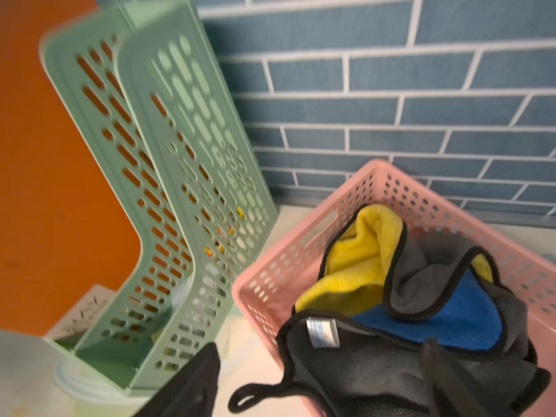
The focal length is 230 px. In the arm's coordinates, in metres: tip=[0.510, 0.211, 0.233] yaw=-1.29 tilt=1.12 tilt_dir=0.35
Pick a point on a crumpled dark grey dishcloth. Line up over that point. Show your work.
Crumpled dark grey dishcloth: pixel (359, 371)
Where the gripper would land: (336, 384)
Error right in the image ≈ 0.023 m
Error up in the image ≈ 0.010 m
Image right, in the arm's axes = (cos(yaw), sin(yaw)) = (cos(-1.29), sin(-1.29)) = (0.277, -0.961)
Image up, in the arm's axes = (-sin(yaw), cos(yaw)) = (0.961, 0.277)
Move = error right × image right + error up × image up = 0.023 × (0.277, -0.961) + 0.010 × (0.961, 0.277) = (0.016, -0.019) m
Target = tip + move = (0.510, 0.211) + (0.016, -0.019) = (0.526, 0.192) m
Length of the move = √(0.016² + (-0.019)²) = 0.025 m
Lined up already (within 0.02 m)? 0.025 ≥ 0.02, so no
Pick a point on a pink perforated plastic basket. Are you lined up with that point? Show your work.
Pink perforated plastic basket: pixel (554, 288)
Where the gripper would land: (336, 384)
Error right in the image ≈ 0.228 m
Error up in the image ≈ 0.078 m
Image right, in the arm's axes = (cos(yaw), sin(yaw)) = (cos(-1.29), sin(-1.29)) = (0.277, -0.961)
Image up, in the arm's axes = (-sin(yaw), cos(yaw)) = (0.961, 0.277)
Move = error right × image right + error up × image up = 0.228 × (0.277, -0.961) + 0.078 × (0.961, 0.277) = (0.138, -0.198) m
Target = tip + move = (0.510, 0.211) + (0.138, -0.198) = (0.648, 0.013) m
Length of the move = √(0.138² + (-0.198)²) = 0.241 m
Lined up (within 0.02 m)? 0.241 ≥ 0.02, so no
